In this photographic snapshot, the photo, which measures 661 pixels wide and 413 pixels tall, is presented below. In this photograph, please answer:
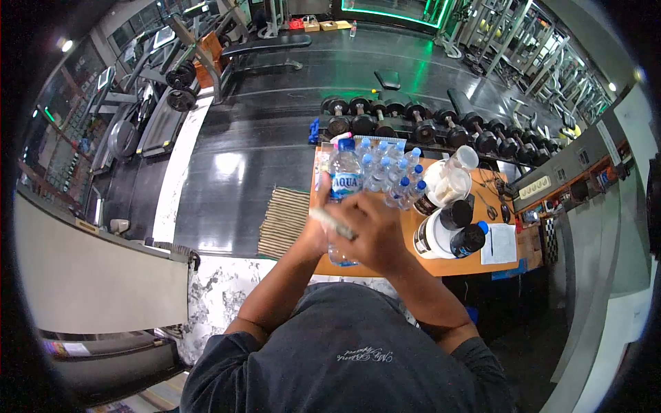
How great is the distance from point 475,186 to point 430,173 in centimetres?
48.7

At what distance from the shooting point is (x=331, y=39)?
11.115 feet

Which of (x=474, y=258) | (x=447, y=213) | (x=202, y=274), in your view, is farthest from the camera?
(x=202, y=274)

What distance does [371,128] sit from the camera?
94.7 cm

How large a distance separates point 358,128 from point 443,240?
623 millimetres

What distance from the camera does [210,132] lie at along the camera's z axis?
2.094 metres

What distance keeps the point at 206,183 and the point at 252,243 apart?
0.858 m

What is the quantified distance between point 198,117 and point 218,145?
2.416ft

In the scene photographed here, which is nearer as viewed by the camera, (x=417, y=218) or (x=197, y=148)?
(x=417, y=218)

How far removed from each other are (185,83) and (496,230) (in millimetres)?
3288

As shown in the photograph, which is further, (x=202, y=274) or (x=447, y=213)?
(x=202, y=274)

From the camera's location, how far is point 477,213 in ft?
3.275

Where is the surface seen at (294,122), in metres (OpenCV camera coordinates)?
(-0.506, -0.943, 2.180)

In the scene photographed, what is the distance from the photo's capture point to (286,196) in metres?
1.828

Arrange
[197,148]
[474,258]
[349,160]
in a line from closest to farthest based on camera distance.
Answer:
[349,160], [474,258], [197,148]

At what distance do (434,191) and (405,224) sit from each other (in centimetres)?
26.2

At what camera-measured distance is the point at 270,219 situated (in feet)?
5.730

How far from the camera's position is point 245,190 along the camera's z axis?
1.874 metres

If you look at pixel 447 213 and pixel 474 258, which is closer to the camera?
pixel 447 213

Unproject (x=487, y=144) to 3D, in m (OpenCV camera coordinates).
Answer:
(0.893, -0.388, 1.024)

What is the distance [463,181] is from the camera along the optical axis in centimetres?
75.7

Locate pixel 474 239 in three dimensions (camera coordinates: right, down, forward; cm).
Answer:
(44.2, 10.3, 59.7)

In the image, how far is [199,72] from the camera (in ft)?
6.338
